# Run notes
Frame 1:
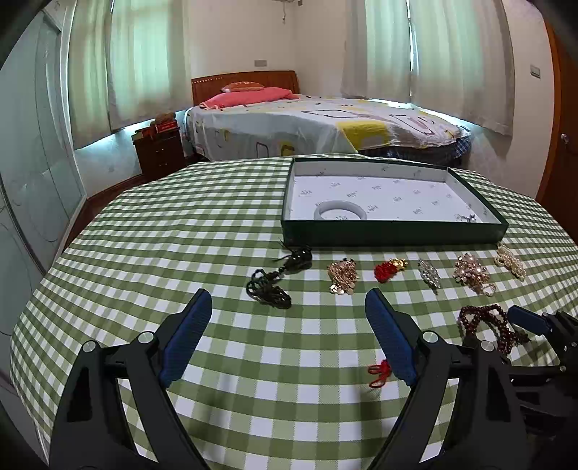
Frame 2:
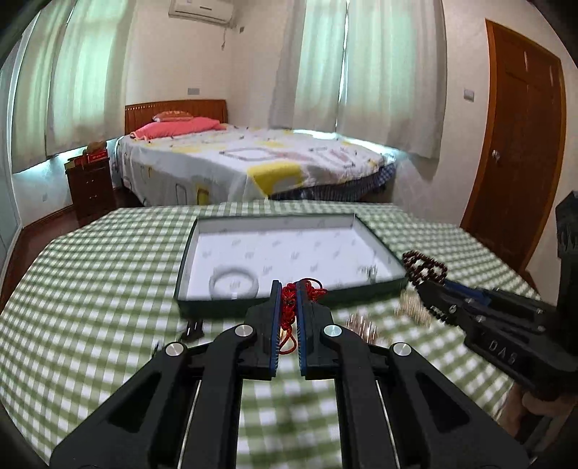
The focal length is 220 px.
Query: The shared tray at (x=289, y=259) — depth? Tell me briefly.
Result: 36.9 cm or so.
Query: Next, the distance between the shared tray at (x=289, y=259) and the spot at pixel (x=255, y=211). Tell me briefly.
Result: Roughly 22.4 cm.
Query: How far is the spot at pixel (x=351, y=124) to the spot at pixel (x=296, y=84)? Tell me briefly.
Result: Just about 68.9 cm.
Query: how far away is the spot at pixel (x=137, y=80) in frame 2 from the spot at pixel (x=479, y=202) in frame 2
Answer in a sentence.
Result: It comes to 346.5 cm.
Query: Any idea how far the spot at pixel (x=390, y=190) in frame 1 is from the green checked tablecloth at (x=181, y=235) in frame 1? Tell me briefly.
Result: 34.1 cm or so.
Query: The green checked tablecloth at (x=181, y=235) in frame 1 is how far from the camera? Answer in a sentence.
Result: I'd estimate 28.3 cm.
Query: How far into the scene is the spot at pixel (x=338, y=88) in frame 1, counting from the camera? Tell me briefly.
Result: About 205.0 cm from the camera.
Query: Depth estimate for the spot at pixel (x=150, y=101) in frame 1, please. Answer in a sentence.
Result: It's 163.8 cm away.
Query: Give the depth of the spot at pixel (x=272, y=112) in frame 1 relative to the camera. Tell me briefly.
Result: Close to 77.1 cm.
